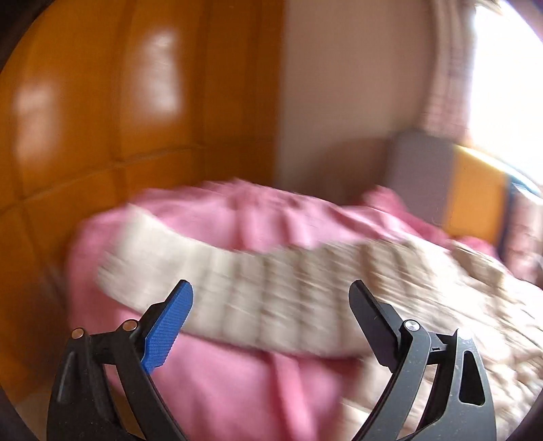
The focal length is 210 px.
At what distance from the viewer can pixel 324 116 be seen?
1240 millimetres

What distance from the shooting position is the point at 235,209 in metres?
0.519

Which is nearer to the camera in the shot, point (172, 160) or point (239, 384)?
point (239, 384)

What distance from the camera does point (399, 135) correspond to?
881mm

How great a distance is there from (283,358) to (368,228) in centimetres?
36.8

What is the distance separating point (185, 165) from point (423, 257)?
0.952m

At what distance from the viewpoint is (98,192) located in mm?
559

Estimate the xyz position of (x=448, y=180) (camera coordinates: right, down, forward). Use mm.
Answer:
(891, -232, 771)

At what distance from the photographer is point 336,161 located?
1.312m

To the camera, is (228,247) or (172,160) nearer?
(228,247)

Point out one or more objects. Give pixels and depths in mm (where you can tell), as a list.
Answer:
- orange-brown wooden wardrobe [102, 119]
- bright window [509, 85]
- plain beige wall [339, 85]: 1094 mm

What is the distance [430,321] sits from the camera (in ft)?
0.604

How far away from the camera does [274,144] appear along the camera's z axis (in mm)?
1487

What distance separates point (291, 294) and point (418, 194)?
3.207 feet

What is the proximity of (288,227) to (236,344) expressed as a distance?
303 mm

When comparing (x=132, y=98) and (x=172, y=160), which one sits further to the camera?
(x=172, y=160)

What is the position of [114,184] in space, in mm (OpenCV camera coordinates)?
(-588, -158, 612)

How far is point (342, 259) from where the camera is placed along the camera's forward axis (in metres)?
0.266
